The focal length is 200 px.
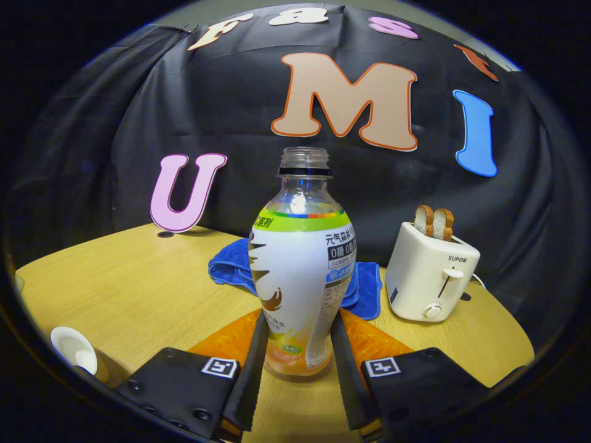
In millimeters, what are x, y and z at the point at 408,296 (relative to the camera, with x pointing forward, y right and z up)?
(260, 184, -139)

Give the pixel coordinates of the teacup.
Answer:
(75, 351)

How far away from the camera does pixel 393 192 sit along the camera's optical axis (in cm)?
43.9

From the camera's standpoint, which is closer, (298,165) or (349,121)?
(298,165)

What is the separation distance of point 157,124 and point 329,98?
0.634m

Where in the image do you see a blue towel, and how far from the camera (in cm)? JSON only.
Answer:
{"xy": [359, 282], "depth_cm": 37.9}

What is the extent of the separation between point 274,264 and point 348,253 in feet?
0.114

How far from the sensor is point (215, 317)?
25.2cm

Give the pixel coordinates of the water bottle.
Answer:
(301, 264)

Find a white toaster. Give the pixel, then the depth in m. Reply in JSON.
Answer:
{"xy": [430, 279], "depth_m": 0.234}

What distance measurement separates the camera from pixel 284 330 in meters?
0.098

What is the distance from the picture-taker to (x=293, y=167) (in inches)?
3.68

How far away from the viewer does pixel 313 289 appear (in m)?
0.084

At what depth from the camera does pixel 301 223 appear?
8.5 cm

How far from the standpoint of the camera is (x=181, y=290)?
29.2cm

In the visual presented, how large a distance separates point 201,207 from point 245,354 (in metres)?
0.518

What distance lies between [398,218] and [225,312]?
45.3 cm

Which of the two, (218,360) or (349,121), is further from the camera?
(349,121)

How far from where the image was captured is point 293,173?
0.093 m

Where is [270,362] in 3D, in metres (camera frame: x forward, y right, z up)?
(0.121, -0.022, -0.131)

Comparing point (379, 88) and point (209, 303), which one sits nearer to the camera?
point (209, 303)
